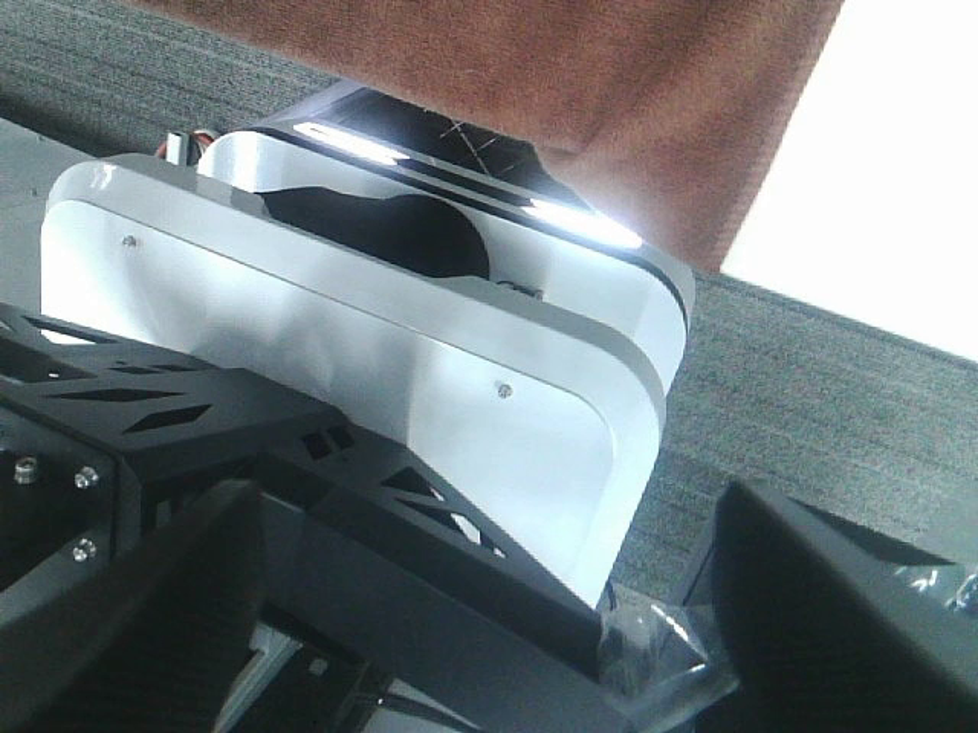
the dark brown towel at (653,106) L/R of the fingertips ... Right.
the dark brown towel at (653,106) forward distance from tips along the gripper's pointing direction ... 13 centimeters.
